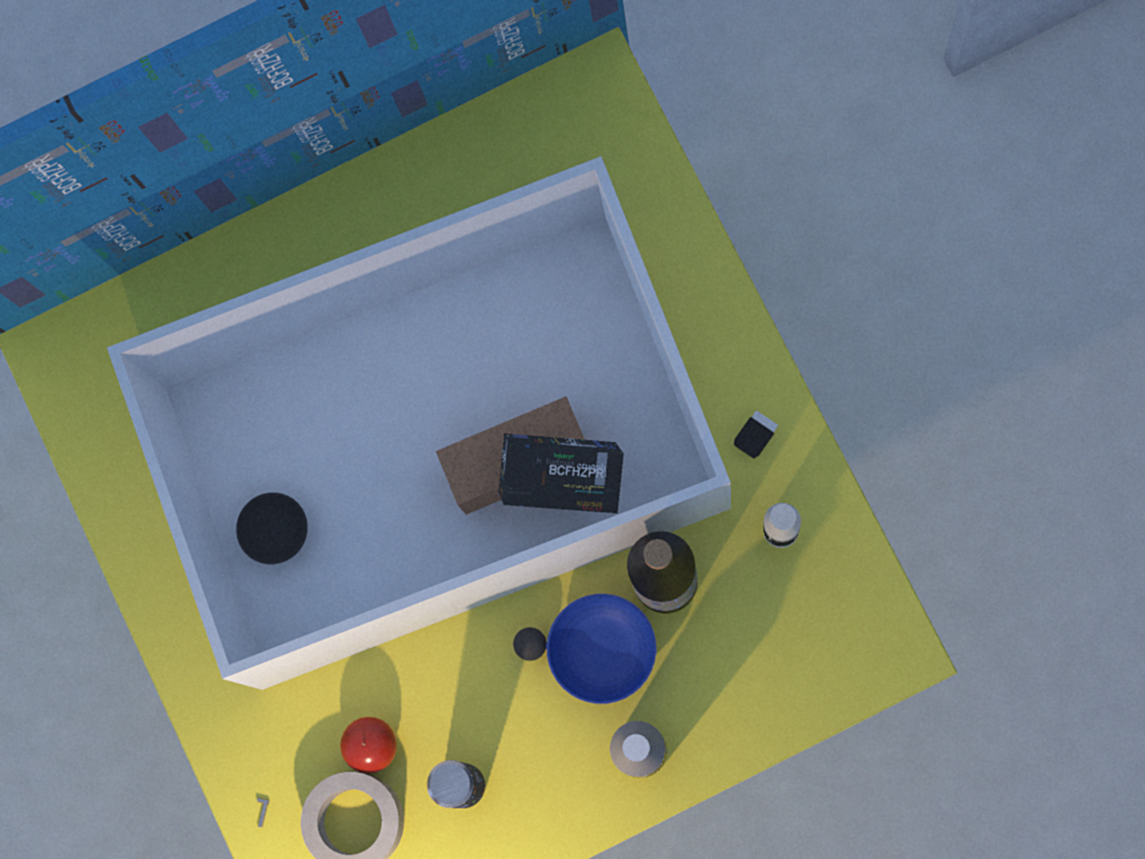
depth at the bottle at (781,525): 2.66 metres.
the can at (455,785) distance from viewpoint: 2.63 metres.
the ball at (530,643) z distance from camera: 2.74 metres.
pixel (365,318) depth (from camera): 2.86 metres.
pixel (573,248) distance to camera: 2.85 metres.
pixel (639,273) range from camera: 2.62 metres.
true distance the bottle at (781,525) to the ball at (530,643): 0.33 metres.
